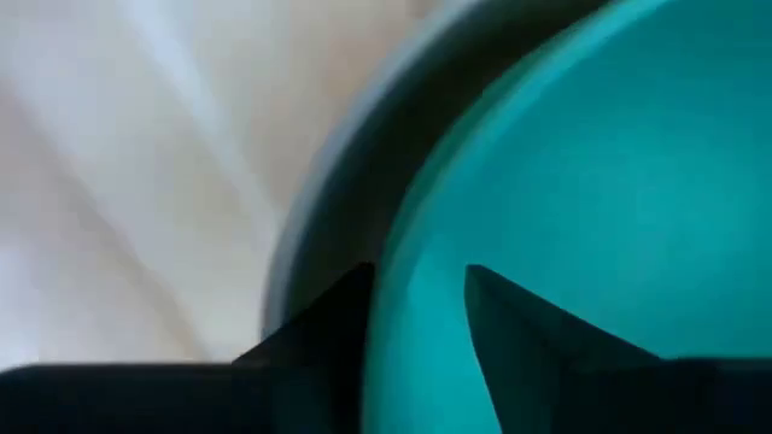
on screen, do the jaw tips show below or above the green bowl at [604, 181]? below
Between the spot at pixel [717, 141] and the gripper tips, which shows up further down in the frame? the gripper tips
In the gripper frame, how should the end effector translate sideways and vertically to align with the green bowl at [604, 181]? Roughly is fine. right by 0.05m; up by 0.03m
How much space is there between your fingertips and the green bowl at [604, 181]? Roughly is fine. 0.06m
